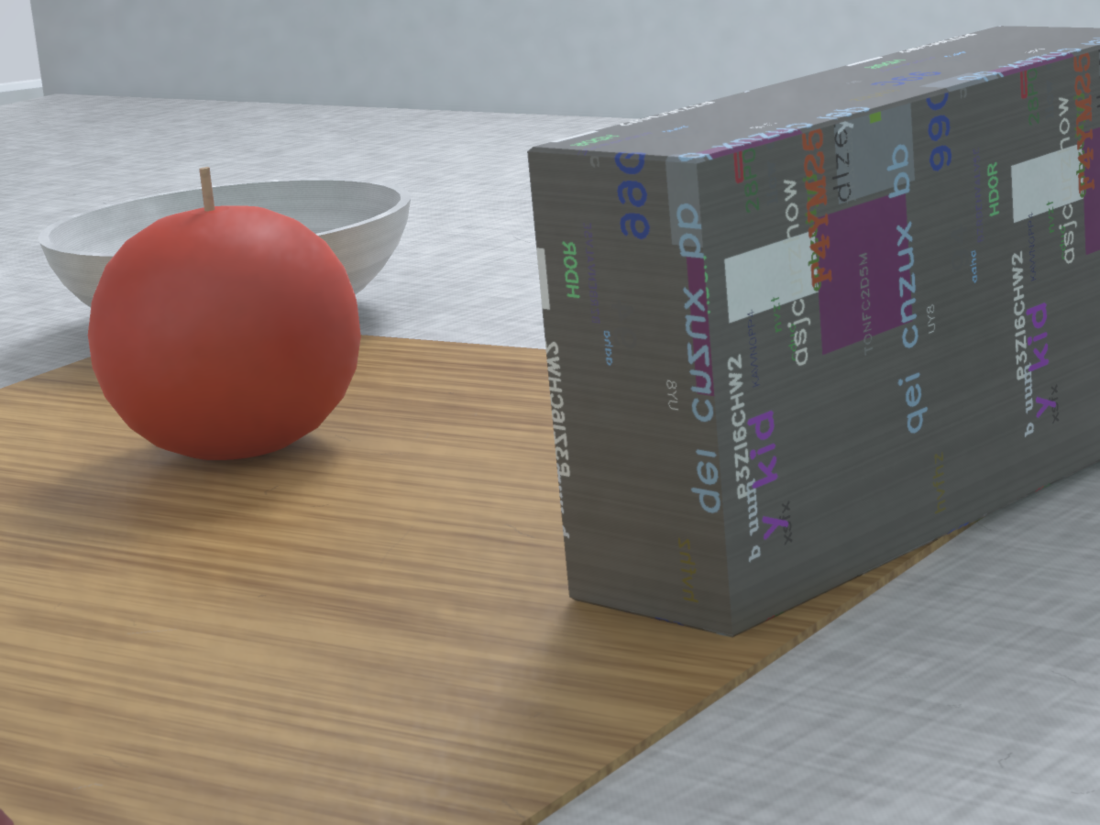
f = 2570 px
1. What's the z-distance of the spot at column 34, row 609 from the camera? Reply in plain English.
That's 52.6 cm.
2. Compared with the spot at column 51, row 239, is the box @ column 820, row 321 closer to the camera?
yes
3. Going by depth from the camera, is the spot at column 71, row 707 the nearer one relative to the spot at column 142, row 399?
yes
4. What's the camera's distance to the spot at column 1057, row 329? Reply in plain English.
53.7 cm or so.
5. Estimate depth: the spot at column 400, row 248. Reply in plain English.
Depth: 86.2 cm.
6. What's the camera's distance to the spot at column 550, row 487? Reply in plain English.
Maybe 57.5 cm.
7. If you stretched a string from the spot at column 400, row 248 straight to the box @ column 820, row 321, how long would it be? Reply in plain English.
They're about 39.7 cm apart.
